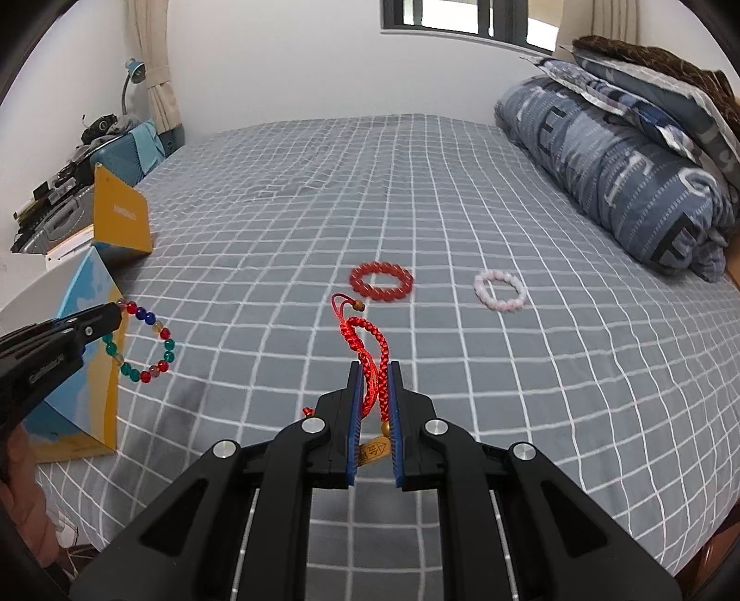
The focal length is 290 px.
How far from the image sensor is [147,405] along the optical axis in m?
0.210

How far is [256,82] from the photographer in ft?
2.766

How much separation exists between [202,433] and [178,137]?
1.461 meters

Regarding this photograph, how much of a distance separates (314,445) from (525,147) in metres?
1.067

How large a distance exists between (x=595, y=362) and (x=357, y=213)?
435 millimetres

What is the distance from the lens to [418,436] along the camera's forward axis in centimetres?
7.1

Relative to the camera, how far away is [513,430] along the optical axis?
0.206 meters

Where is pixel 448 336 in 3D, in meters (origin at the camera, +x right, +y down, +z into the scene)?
(0.072, 0.036, 0.279)

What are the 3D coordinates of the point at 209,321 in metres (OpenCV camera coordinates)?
(-0.198, 0.025, 0.293)

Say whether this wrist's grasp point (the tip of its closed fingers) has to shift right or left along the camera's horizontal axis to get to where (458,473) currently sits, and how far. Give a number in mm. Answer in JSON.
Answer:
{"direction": "right", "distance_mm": 17}

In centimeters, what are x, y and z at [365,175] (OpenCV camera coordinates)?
(-3.0, -30.5, 64.5)

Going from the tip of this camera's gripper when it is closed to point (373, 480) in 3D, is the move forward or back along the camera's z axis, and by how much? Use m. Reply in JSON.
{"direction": "forward", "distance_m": 0.053}

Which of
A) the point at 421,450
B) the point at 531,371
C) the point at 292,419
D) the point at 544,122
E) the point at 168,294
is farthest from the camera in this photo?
the point at 544,122

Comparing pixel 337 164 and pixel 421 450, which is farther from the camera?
pixel 337 164

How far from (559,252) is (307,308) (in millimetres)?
397

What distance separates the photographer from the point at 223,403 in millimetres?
222

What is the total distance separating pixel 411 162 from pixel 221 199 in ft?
1.654

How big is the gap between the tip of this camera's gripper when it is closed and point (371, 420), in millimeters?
108

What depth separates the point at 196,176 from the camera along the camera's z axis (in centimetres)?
73.6

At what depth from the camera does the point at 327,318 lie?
0.299m

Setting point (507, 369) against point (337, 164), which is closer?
point (507, 369)

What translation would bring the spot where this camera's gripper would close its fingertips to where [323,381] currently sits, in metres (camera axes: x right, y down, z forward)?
(-0.049, 0.035, 0.115)

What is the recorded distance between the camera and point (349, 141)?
2.702 ft

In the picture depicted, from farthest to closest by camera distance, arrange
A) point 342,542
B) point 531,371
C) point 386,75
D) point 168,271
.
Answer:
point 386,75
point 168,271
point 531,371
point 342,542

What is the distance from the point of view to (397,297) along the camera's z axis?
321 mm

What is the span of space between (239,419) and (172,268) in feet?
1.023

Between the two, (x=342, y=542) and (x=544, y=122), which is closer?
(x=342, y=542)
